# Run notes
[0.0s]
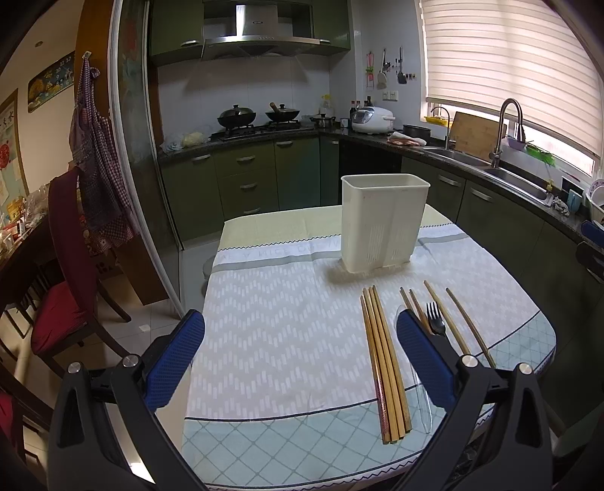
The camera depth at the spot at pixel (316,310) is thirty-four centimetres.
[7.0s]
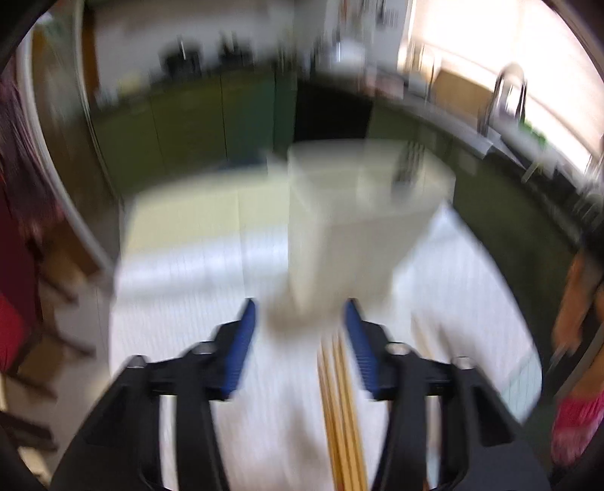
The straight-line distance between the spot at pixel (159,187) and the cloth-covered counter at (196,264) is one hundred fifty-four centimetres.
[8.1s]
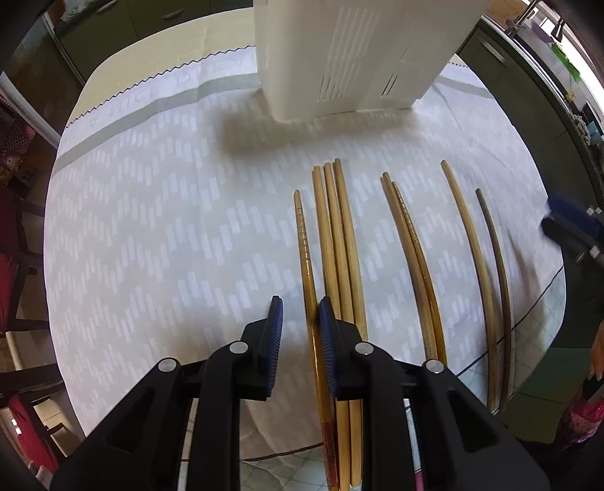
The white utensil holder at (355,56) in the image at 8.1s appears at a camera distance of ten centimetres.
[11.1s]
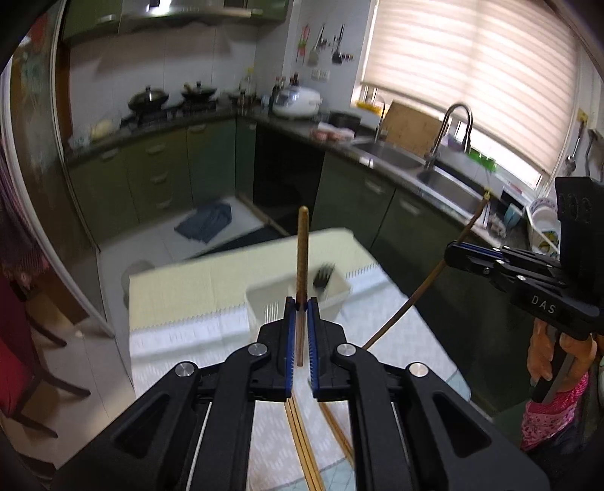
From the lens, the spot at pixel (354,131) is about one hundred twenty-five centimetres away.
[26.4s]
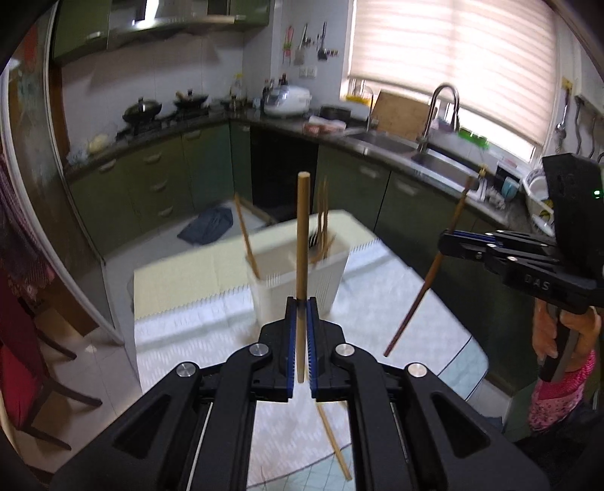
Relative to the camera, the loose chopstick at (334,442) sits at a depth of twenty-four centimetres.
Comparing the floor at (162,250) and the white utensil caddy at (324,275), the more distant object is the floor.
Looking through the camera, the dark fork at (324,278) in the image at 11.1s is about thirty-five centimetres away.
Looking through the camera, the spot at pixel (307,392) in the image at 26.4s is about thirty-one centimetres away.
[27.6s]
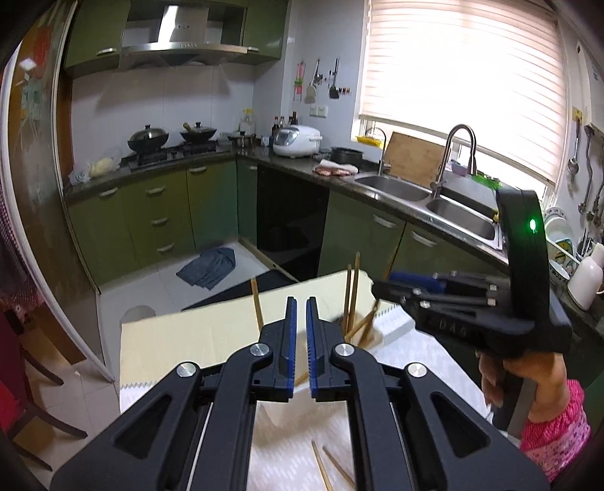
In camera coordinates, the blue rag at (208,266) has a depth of one hundred sixty-eight centimetres.
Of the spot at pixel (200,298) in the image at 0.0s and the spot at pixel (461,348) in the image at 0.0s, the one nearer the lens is the spot at pixel (461,348) in the image at 0.0s.
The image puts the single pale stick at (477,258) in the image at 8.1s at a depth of fifteen centimetres.
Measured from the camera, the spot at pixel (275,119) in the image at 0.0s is one hundred seventy-nine centimetres away.
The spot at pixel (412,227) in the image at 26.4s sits ninety-two centimetres from the camera.
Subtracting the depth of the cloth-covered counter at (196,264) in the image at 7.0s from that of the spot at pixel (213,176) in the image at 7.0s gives one hundred thirty-nine centimetres.
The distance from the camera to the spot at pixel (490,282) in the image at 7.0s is thirty-one centimetres.
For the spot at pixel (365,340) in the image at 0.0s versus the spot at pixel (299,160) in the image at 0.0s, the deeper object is the spot at pixel (299,160) in the image at 0.0s.
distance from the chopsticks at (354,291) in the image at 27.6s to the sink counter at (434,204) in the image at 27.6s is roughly ninety-seven centimetres
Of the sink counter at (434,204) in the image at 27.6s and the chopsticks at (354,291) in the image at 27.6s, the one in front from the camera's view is the chopsticks.
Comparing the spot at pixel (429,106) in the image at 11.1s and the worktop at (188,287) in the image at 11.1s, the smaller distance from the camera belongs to the worktop at (188,287) in the image at 11.1s.
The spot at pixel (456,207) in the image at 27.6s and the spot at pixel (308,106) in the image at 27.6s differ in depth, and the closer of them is the spot at pixel (456,207) in the image at 27.6s.
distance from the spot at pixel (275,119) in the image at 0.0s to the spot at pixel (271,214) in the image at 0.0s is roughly one hundred fifty-seven centimetres
